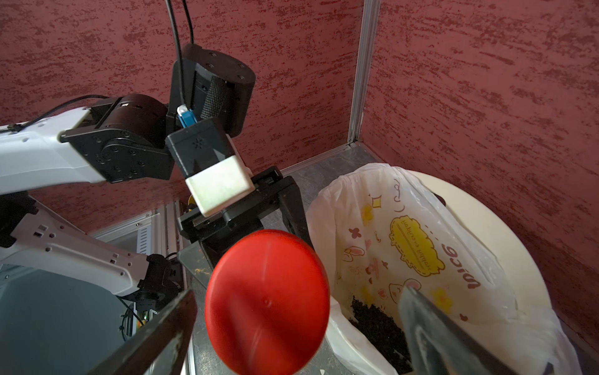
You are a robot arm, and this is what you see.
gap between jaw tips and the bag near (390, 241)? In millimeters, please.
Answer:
approximately 335 mm
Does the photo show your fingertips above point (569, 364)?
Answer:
yes
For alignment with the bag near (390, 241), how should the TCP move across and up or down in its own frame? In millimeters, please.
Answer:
right 168 mm, then down 169 mm
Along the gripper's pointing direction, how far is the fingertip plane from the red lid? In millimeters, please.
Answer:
approximately 9 mm
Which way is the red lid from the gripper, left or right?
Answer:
left
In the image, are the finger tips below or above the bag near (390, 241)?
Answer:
below
